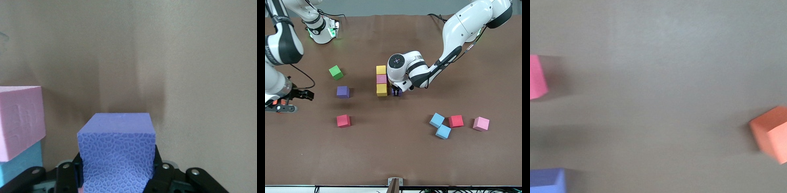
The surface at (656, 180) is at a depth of 45 centimetres.
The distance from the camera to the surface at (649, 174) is 45 centimetres.
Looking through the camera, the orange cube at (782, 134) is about 41 centimetres away.
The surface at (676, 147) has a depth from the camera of 45 centimetres.
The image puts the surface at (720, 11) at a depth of 42 centimetres.
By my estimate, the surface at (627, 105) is 42 centimetres from the camera.
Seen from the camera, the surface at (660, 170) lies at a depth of 45 centimetres.
